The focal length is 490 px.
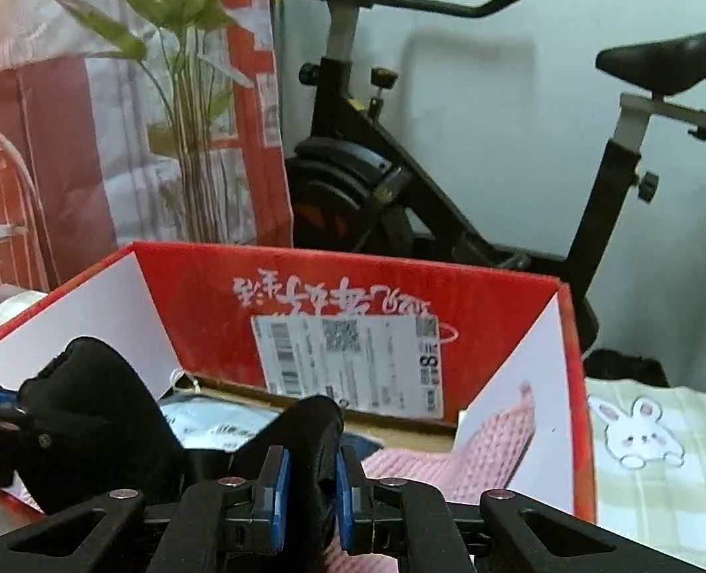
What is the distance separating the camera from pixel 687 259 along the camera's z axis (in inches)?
37.45

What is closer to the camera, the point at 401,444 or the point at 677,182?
the point at 401,444

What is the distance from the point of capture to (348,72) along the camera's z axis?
0.98m

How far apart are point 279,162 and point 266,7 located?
1.063ft

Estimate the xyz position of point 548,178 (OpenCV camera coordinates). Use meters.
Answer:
(0.459, -0.259, 1.083)

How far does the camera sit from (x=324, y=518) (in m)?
0.12

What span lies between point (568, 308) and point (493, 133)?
97.5 cm

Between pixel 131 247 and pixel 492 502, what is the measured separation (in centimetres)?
34.0

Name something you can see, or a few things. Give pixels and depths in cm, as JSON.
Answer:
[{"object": "green leafy plant", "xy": [176, 79], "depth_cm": 74.0}]

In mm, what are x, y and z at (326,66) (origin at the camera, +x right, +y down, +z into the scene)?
(-47, -468, 975)

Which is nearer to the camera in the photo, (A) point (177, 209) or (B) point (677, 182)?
(A) point (177, 209)

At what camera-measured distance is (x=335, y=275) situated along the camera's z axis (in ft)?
1.02

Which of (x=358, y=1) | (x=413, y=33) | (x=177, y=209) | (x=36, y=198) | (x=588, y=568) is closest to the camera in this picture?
(x=588, y=568)

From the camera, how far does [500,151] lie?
1122 millimetres

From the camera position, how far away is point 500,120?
109.6cm

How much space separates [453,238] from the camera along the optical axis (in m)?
0.97

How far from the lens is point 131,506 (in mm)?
76

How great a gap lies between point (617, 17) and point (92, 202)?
3.581ft
